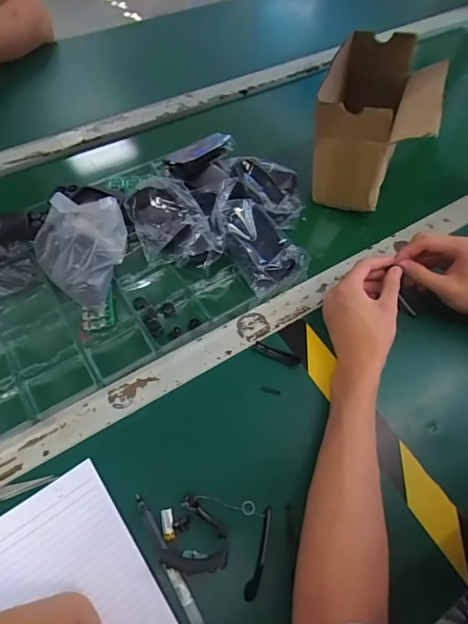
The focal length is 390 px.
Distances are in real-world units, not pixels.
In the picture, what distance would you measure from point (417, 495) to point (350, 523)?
0.114 m

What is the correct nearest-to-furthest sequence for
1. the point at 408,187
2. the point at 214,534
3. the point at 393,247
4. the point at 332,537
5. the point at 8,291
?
the point at 332,537
the point at 214,534
the point at 8,291
the point at 393,247
the point at 408,187

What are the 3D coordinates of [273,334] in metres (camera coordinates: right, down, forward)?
(0.047, 0.027, 0.466)

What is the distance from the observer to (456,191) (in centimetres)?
72.2

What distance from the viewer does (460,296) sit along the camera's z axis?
450mm

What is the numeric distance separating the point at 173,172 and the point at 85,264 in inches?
8.52

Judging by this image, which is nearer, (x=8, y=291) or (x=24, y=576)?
(x=24, y=576)

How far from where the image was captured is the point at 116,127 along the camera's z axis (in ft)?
2.160

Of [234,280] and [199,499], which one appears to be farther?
[234,280]

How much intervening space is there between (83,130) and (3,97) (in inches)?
10.05

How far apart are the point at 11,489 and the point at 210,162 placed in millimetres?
477

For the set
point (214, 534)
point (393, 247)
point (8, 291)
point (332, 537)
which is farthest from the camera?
point (393, 247)

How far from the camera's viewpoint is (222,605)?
0.328m

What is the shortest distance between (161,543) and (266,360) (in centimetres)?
20.7

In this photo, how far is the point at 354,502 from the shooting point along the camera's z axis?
32.3 centimetres

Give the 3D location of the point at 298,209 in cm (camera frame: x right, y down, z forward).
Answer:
(9.2, -14.7, 55.4)

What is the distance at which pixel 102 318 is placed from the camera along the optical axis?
0.466m

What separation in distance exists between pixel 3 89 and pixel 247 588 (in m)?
0.908

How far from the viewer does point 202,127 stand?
0.733 metres

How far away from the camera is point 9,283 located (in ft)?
1.609

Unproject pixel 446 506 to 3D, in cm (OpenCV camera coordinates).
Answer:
(20.8, 19.0, 38.0)

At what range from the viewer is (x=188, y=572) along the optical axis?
0.335 m

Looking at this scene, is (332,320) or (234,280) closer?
(332,320)
